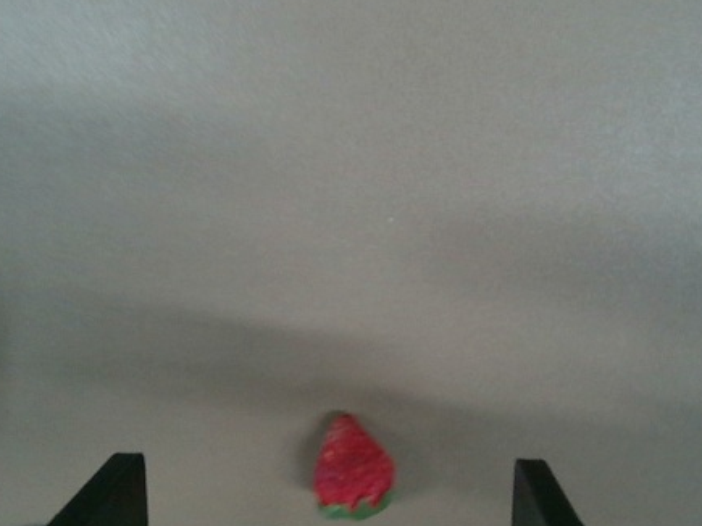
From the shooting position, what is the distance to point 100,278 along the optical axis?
24.5 centimetres

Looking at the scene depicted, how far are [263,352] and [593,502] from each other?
142 mm

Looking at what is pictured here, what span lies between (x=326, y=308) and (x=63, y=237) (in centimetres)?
10.5

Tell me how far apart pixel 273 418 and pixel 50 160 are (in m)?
0.131

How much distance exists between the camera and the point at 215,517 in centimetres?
25.7

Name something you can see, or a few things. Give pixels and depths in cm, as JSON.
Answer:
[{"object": "small red strawberry", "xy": [352, 465], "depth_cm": 22.9}]

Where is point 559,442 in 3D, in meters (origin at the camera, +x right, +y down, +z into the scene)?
(0.081, 0.070, 0.240)

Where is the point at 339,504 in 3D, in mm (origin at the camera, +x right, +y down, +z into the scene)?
(-4, 89, 230)

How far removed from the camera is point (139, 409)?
0.253 metres

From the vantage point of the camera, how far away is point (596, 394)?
23.5cm

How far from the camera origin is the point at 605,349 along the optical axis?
0.233 metres

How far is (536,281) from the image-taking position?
23.1 centimetres

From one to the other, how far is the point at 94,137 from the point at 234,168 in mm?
54

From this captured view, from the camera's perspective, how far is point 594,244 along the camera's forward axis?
22.7 cm

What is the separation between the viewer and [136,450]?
25.5 centimetres

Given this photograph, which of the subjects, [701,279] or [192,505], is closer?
[701,279]

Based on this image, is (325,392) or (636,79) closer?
(636,79)
